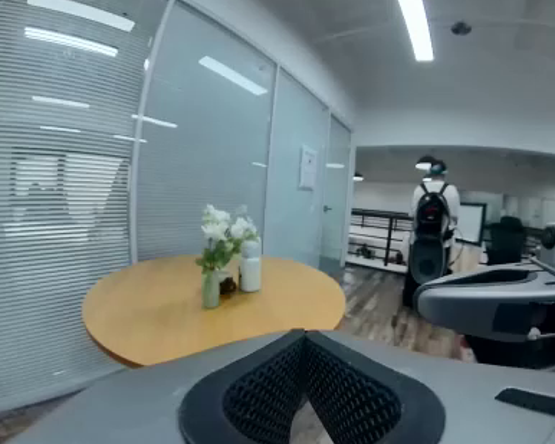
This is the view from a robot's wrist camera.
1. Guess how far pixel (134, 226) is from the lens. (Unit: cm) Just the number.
112
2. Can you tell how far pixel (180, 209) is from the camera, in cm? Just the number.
133
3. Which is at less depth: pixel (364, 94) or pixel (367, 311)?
pixel (367, 311)
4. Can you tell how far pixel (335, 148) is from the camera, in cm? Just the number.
290
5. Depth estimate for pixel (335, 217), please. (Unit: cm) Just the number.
313
